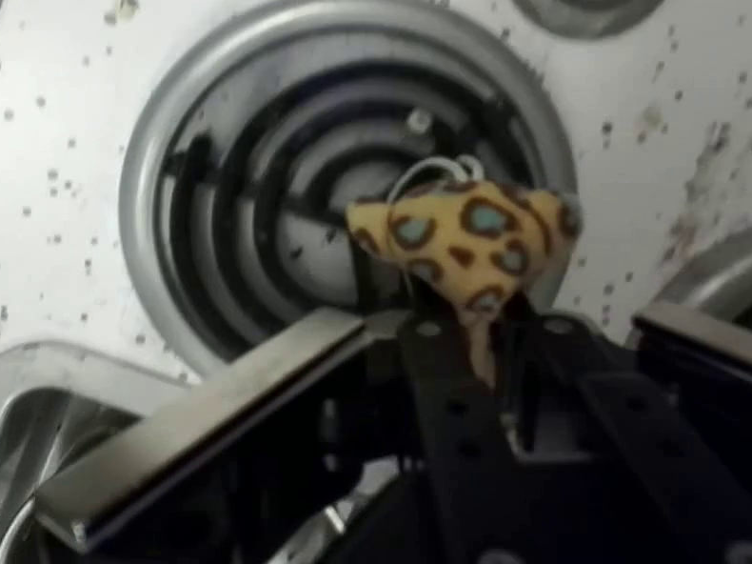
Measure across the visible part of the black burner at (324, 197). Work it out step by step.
Actual size ≈ 10.8 cm
Edges: (170, 246), (522, 135)
Size in the image = √((522 − 170)² + (246 − 135)²) = 369 px
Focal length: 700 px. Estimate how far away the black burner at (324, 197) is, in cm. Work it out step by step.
Depth = focal length × actual size / size in the image = 700 × 10.8 / 369 = 20.5 cm
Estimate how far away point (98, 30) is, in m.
0.20
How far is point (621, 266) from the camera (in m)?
0.23
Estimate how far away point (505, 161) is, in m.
0.21
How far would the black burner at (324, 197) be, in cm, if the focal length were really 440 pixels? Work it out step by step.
Depth = focal length × actual size / size in the image = 440 × 10.8 / 369 = 12.9 cm
